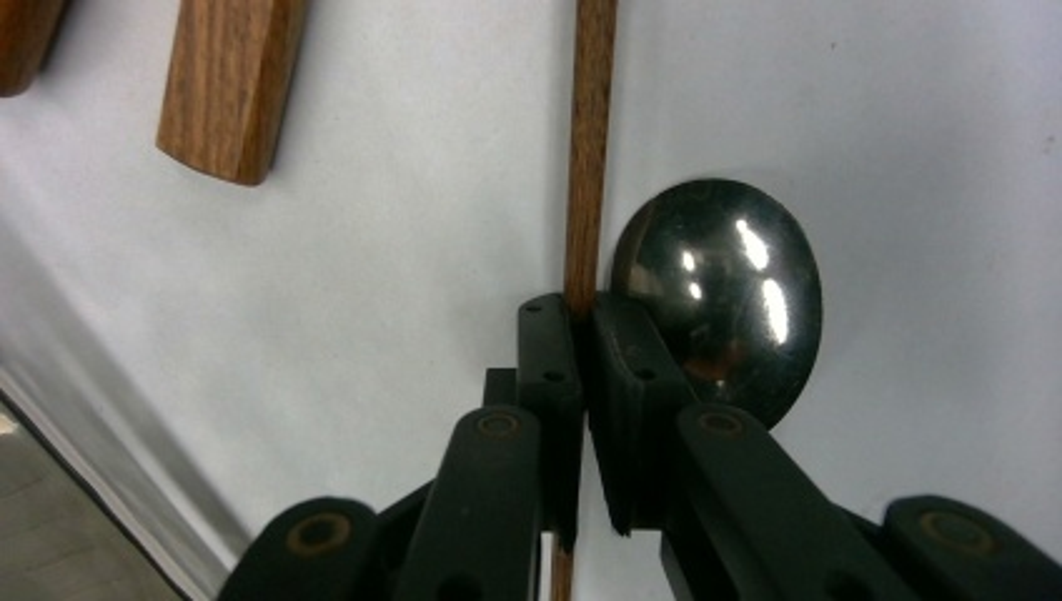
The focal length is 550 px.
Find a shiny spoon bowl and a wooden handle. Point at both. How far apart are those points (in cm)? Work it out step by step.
Shiny spoon bowl: pixel (712, 264), depth ≈ 8.8 cm
Wooden handle: pixel (236, 36), depth ≈ 7.9 cm
Gap across the image ≈ 8.0 cm
Depth gap = 8.8 − 7.9 = 0.9 cm
Distance = √(gap across the image² + depth gap²) = √(8.0² + 0.9²) = 8.1 cm
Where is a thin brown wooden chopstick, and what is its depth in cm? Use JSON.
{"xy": [579, 181], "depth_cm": 9.7}
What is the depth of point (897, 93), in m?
0.09
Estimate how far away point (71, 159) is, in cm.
9.7
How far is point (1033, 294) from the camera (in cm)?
10.4
